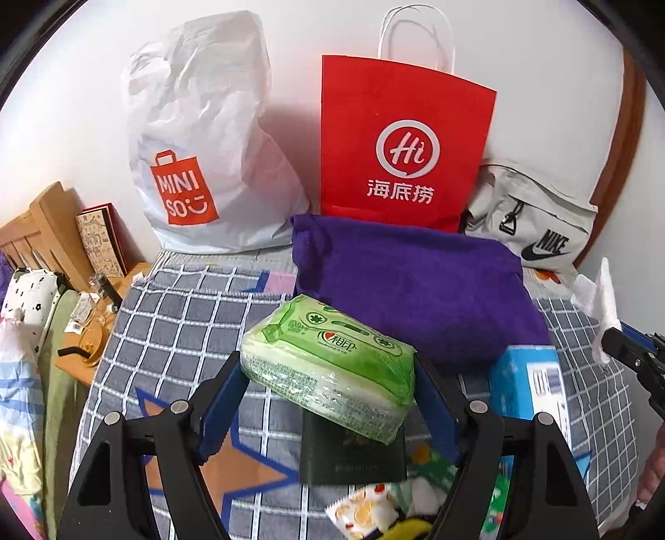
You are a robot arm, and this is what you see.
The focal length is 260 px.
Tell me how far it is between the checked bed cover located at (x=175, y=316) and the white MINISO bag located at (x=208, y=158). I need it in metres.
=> 0.197 m
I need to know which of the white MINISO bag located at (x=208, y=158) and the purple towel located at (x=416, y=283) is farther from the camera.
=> the purple towel
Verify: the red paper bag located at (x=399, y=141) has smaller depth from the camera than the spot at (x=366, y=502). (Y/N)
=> N
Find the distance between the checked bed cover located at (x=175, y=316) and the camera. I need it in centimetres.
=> 28.6 cm
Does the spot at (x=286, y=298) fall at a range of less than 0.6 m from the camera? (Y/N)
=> Y
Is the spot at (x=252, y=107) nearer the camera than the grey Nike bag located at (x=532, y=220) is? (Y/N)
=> Y
